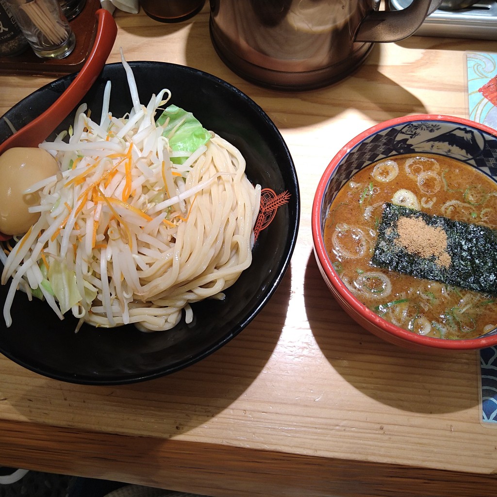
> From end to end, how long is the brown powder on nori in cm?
~4 cm.
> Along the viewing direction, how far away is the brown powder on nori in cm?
~43 cm.
